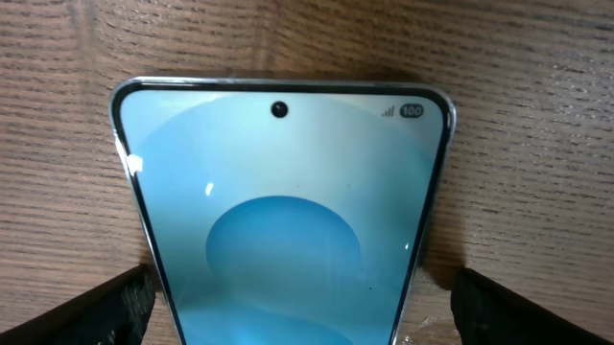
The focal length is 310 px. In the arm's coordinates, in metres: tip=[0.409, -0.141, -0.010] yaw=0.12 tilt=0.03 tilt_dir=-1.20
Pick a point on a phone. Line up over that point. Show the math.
Phone: pixel (284, 168)
Where the gripper would land: (304, 283)
Offset right in the picture ≈ -0.005 m
Offset up in the picture ≈ 0.042 m
Picture right, in the arm's axes = (cos(yaw), sin(yaw)) = (cos(0.12), sin(0.12)) = (0.993, 0.120)
Picture up, in the arm's axes = (-sin(yaw), cos(yaw)) = (-0.120, 0.993)
Move = offset right · picture right + offset up · picture up = -0.005 · (0.993, 0.120) + 0.042 · (-0.120, 0.993) = (-0.010, 0.041) m
Target = tip + move = (0.409, -0.141) + (-0.010, 0.041) = (0.399, -0.100) m
Distance to move = √((-0.010)² + 0.041²) = 0.042 m
Lined up to begin with (within 0.02 m)? 0.042 ≥ 0.02, so no
